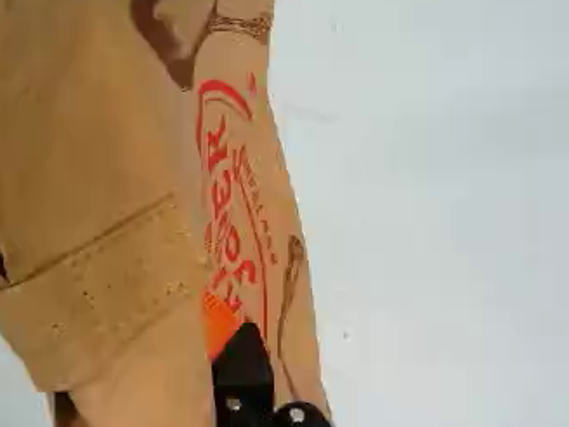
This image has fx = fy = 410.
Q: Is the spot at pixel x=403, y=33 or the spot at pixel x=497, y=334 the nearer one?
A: spot at pixel x=403, y=33
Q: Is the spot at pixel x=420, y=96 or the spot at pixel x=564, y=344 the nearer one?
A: spot at pixel x=420, y=96
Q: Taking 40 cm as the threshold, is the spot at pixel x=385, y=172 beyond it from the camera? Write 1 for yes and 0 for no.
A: 1
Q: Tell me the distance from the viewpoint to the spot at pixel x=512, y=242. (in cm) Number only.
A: 85.3
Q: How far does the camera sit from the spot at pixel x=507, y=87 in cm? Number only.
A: 80.7
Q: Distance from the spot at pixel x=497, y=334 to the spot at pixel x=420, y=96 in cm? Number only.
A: 47.7
